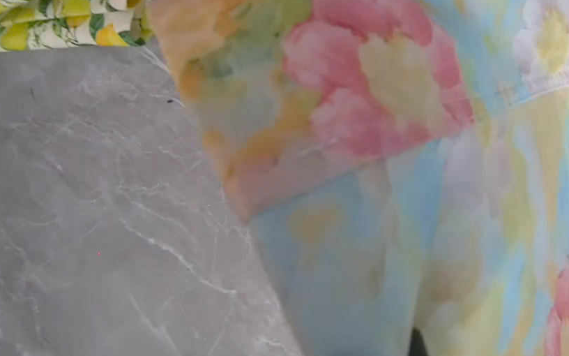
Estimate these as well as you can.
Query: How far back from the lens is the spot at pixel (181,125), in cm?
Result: 27.5 centimetres
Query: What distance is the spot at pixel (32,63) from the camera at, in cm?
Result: 31.8 centimetres
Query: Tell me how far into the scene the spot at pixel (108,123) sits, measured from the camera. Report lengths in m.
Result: 0.300 metres
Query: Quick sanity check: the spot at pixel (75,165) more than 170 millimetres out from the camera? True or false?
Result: True
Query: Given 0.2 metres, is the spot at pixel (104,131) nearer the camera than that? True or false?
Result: False
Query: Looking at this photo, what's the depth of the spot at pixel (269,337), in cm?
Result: 27.9 centimetres
